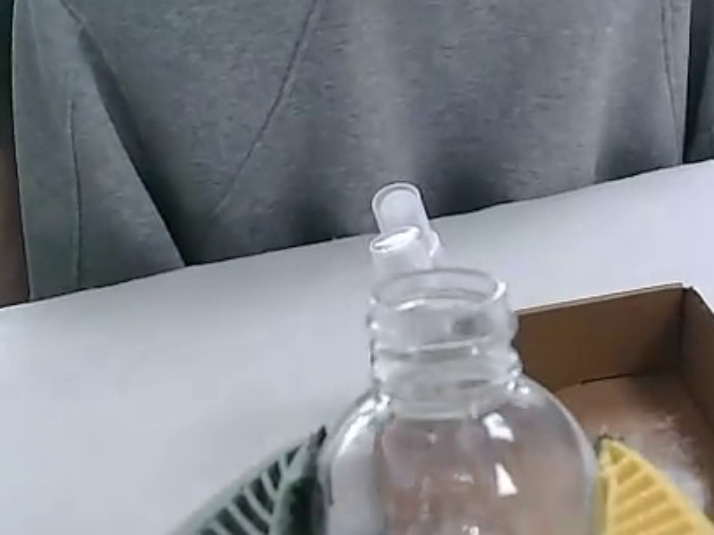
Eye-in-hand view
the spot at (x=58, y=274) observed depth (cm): 59.8
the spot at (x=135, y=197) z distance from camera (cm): 55.3
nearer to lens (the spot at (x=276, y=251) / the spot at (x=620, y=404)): spot at (x=620, y=404)
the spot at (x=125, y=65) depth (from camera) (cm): 50.6
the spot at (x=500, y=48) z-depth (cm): 51.3
